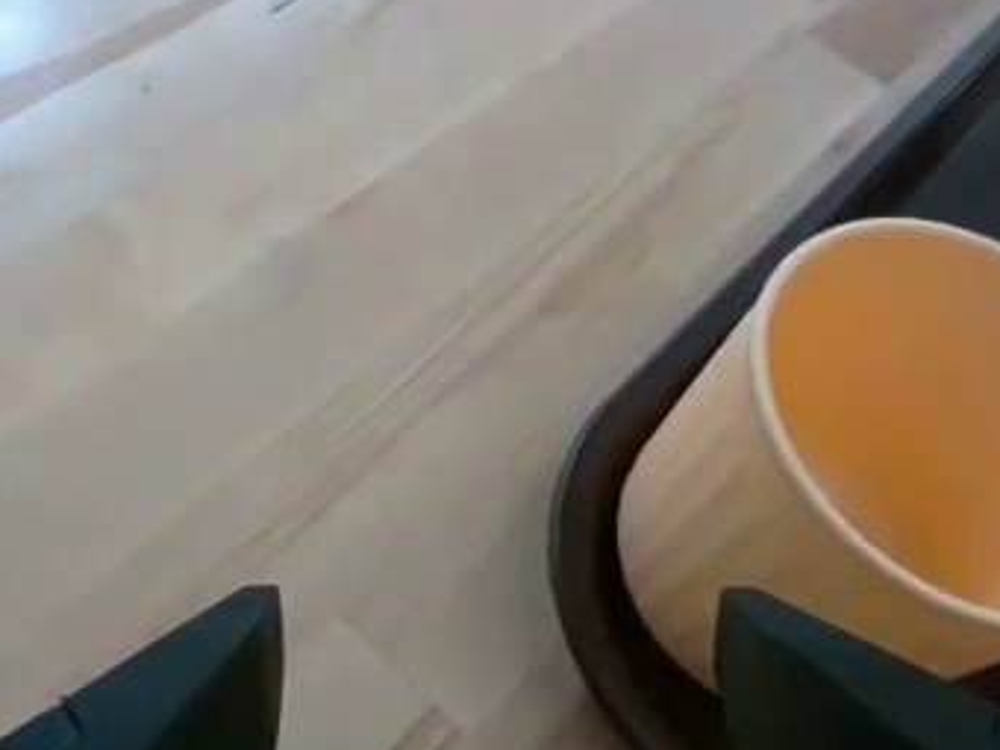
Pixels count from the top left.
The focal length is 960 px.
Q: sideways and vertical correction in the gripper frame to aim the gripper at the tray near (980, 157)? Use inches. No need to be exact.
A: Shift 7 inches to the right and 2 inches up.
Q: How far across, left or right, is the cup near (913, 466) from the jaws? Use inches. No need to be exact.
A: 4 inches to the right, roughly.
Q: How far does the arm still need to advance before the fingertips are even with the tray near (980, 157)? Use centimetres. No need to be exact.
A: 27 centimetres more.
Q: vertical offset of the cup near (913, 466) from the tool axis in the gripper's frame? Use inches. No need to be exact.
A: For the arm to point straight at the cup near (913, 466), its up/down shift in the tool frame is 1 inch down.
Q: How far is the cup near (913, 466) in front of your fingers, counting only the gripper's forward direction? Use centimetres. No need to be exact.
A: Roughly 12 centimetres.
